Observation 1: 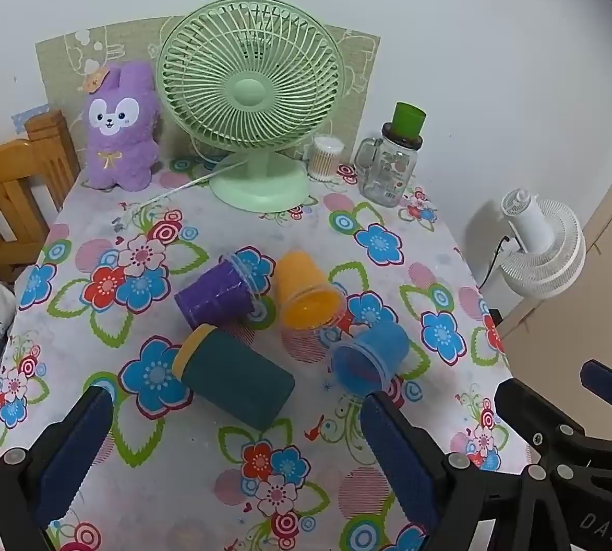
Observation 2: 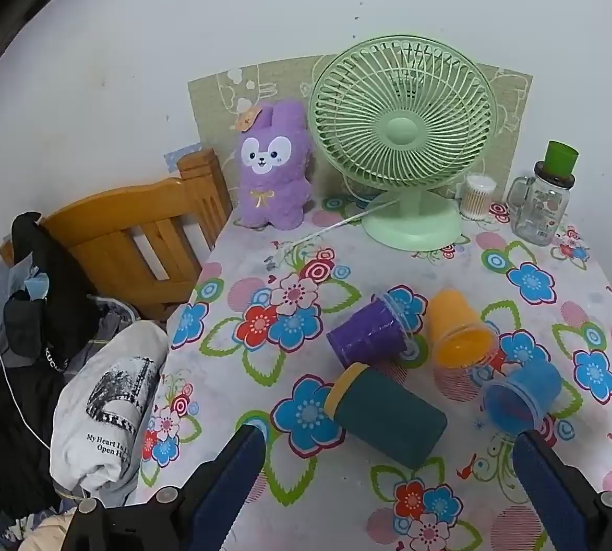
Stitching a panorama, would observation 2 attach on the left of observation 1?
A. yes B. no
A
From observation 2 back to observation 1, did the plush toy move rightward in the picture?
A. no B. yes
A
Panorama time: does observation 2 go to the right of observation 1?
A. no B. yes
A
